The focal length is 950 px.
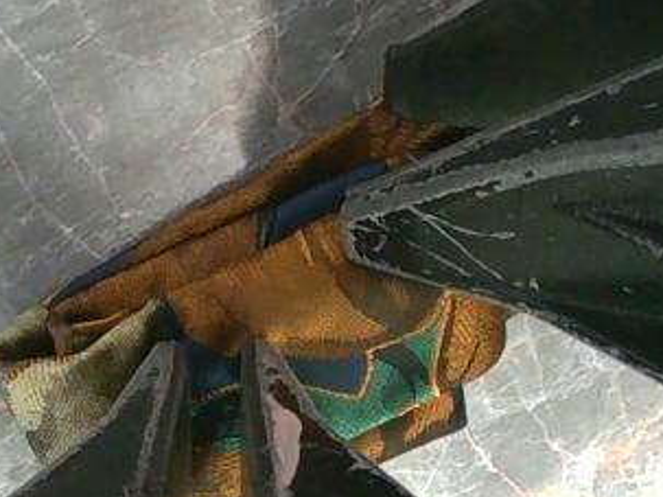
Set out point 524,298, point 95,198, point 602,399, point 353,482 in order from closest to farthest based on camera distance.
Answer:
1. point 353,482
2. point 524,298
3. point 95,198
4. point 602,399

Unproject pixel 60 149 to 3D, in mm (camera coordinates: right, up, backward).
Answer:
(-44, 16, -148)

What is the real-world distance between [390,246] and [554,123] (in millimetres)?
32

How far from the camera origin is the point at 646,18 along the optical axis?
135 millimetres

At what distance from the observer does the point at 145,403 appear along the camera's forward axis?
0.111 m

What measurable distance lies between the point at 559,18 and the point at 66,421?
93 mm

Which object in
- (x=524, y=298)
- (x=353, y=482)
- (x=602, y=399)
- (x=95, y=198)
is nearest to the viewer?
(x=353, y=482)

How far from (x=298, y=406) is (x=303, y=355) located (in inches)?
1.41

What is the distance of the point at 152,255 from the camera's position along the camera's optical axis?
154 millimetres

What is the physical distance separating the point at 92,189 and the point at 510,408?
0.304 ft

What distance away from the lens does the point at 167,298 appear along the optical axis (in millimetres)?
146

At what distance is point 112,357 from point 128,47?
4.9cm

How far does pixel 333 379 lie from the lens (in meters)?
0.149

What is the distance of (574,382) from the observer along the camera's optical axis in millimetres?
193

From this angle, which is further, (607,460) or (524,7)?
(607,460)

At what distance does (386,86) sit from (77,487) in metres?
0.093

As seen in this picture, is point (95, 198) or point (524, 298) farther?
point (95, 198)

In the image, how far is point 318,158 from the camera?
0.519ft

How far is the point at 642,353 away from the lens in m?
0.128

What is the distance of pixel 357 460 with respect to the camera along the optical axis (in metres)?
0.096

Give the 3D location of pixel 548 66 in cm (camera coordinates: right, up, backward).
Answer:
(3.2, 2.7, -14.6)

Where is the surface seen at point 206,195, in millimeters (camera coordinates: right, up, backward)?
(-21, 9, -158)

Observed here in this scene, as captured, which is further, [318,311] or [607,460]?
[607,460]
